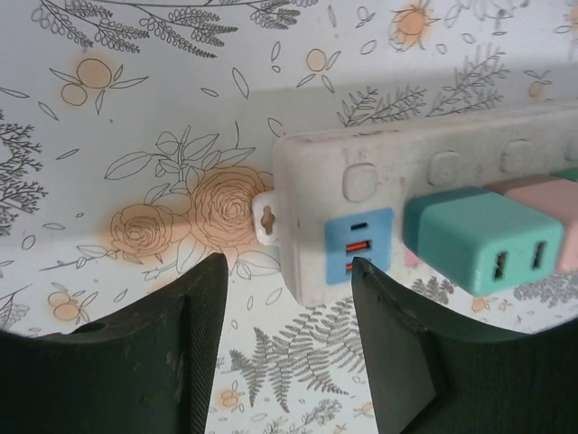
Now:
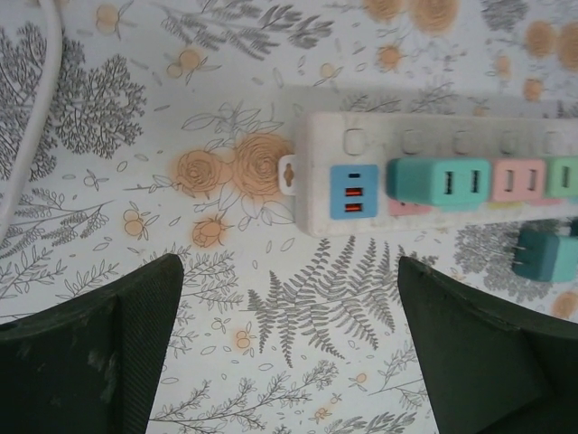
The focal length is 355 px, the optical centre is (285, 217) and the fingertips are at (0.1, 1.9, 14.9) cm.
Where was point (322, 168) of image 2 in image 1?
[313, 226]
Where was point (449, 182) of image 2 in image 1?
[499, 263]
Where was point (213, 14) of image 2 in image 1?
out of view
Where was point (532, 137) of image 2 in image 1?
out of view
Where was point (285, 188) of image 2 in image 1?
[265, 238]
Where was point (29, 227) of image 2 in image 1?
out of view
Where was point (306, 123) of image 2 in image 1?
[287, 162]
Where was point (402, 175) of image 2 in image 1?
[428, 233]
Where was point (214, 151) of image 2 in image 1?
[159, 202]
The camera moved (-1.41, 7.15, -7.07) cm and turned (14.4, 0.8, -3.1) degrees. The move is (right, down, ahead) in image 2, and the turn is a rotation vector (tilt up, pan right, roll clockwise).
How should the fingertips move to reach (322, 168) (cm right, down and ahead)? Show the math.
Match in image 1: (313, 226)
Lens distortion: small
With the camera's turn undone = (313, 226) rotated by (-14.4, -0.8, 3.1) degrees = (306, 319)
Shift in y = 319 - 168 = 151 px
Pixels from centre = 319 - 217 = 102 px
Depth = (focal length · move down - pixels from centre · move ahead) / shift = (355 · 7.15 - 102 · (-7.07)) / 151 = (2538.25 - (-721.14)) / 151 = 3259.39 / 151 = 21.6 cm
Right of the camera = (x - centre x) · depth / focal length = (322 - 285) · 21.6 / 355 = 2.3 cm
Down from the camera = (y - centre y) · depth / focal length = (168 - 217) · 21.6 / 355 = -3.0 cm
From the fingertips = (right, down, depth) - fingertips = (2.3, -3.0, 21.6) - (0.1, 1.9, 14.9) = (2.2, -4.9, 6.7) cm
Between the fingers? no
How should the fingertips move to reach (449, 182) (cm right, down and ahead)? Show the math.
Match in image 1: (499, 263)
Lens distortion: small
With the camera's turn undone = (499, 263) rotated by (-14.4, -0.8, 3.1) degrees = (502, 371)
Shift in y = 371 - 182 = 189 px
Pixels from centre = 371 - 217 = 154 px
Depth = (focal length · move down - pixels from centre · move ahead) / shift = (355 · 7.15 - 154 · (-7.07)) / 189 = (2538.25 - (-1088.78)) / 189 = 3627.03 / 189 = 19.2 cm
Right of the camera = (x - centre x) · depth / focal length = (449 - 285) · 19.2 / 355 = 8.9 cm
Down from the camera = (y - centre y) · depth / focal length = (182 - 217) · 19.2 / 355 = -1.9 cm
From the fingertips = (right, down, depth) - fingertips = (8.9, -1.9, 19.2) - (0.1, 1.9, 14.9) = (8.8, -3.8, 4.3) cm
Between the fingers? no
